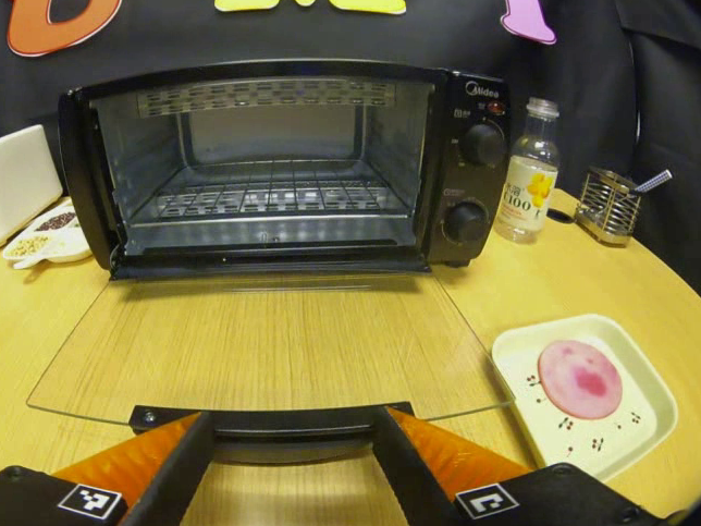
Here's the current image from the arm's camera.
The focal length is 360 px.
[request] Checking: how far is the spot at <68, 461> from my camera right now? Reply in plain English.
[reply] The spot at <68, 461> appears at a camera distance of 10.9 cm.
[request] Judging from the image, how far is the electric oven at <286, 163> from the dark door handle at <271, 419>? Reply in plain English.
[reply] The actual distance between the electric oven at <286, 163> and the dark door handle at <271, 419> is close to 34.1 cm.
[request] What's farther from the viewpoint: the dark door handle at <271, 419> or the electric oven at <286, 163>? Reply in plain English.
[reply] Between the electric oven at <286, 163> and the dark door handle at <271, 419>, the one that lies farther from the camera is the electric oven.
